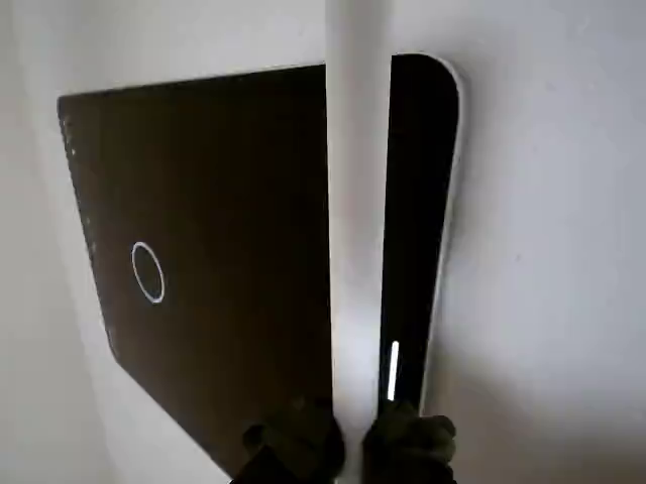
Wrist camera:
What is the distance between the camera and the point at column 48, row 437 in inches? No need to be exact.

approximately 15 inches

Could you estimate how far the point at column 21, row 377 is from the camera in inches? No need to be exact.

approximately 14 inches

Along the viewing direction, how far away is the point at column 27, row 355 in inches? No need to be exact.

approximately 14 inches

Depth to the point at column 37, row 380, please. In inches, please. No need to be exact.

approximately 14 inches

